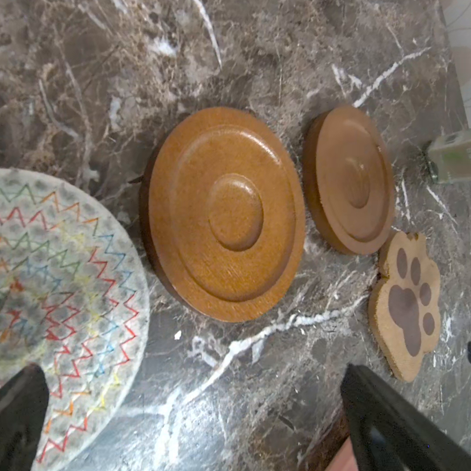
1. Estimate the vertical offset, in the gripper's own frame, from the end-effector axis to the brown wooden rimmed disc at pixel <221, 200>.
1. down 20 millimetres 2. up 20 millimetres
2.
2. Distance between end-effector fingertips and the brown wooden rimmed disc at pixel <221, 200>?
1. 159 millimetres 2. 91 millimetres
2.
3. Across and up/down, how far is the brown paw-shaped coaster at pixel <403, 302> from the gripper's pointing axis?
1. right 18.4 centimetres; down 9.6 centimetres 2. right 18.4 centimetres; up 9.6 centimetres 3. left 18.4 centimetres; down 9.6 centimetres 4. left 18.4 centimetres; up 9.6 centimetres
1.
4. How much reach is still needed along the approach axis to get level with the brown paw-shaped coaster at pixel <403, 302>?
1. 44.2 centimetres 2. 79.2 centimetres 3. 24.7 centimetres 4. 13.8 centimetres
4.
